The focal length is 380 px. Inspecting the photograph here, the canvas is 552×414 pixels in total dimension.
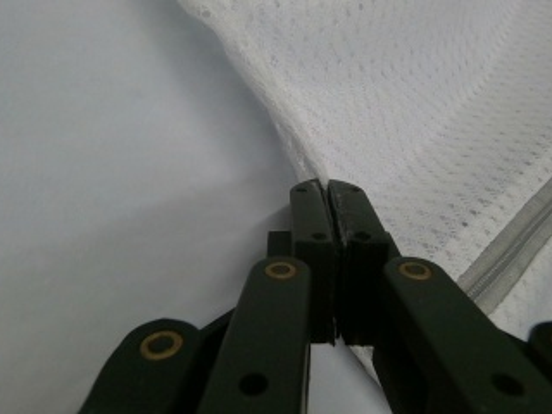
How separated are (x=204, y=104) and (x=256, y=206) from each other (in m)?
0.034

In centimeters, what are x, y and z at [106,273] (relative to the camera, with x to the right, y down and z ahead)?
(-4.1, 1.6, 9.2)

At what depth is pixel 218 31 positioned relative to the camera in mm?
103

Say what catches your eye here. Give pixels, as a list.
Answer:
- mesh [456, 112]
- zipper [551, 199]

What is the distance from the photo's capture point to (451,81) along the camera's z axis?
16.8 cm

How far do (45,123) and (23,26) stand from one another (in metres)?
0.026

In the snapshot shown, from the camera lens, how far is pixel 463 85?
17.3 centimetres

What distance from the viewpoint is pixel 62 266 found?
0.289 ft

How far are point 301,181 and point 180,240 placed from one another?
38mm

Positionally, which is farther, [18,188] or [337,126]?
[337,126]

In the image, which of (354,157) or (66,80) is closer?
(66,80)

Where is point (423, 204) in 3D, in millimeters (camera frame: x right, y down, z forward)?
(56, -1, 140)

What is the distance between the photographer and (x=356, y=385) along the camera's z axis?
0.102 m

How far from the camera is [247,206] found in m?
0.111

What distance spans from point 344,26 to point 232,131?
58 millimetres

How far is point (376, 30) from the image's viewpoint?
0.142m

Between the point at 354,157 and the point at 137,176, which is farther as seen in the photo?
the point at 354,157

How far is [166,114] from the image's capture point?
4.17 inches
